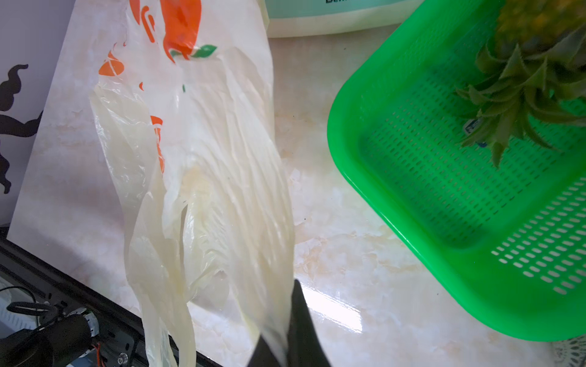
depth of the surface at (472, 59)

26.5 centimeters

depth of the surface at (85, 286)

37.4 centimeters

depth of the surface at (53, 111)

40.8 centimeters

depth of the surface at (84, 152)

38.8 centimeters

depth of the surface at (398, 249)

27.4 centimeters

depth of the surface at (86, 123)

39.0 centimeters

